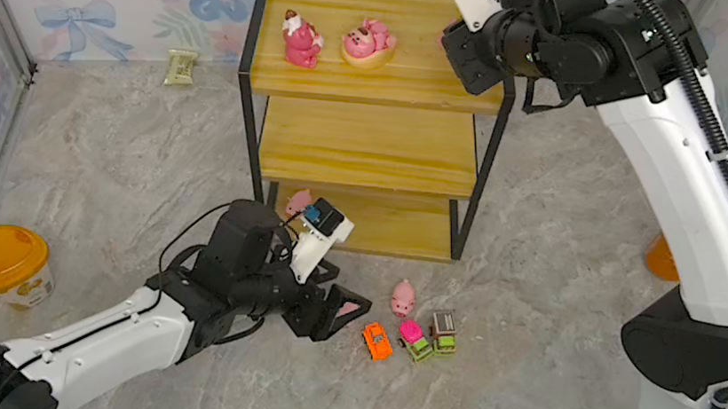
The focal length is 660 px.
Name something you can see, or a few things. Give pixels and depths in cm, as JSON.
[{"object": "pink figure toy", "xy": [304, 43], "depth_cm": 71.7}, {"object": "green pink toy truck", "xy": [410, 333], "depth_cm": 88.0}, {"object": "orange lidded plastic jar", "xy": [11, 262], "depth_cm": 85.3}, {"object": "orange toy car", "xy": [377, 344], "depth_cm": 87.9}]
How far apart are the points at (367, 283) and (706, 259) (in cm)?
54.4
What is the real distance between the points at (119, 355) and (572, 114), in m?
0.907
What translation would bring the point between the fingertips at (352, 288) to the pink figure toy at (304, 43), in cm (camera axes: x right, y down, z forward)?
-6.1, -29.1, -11.2
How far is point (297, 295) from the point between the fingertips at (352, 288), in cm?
10.7
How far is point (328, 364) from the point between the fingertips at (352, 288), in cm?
13.0
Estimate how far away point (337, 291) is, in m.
0.741
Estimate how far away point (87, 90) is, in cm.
119.4
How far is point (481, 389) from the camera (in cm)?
86.6
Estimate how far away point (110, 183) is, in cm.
106.4
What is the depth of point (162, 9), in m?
1.166
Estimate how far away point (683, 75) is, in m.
0.443
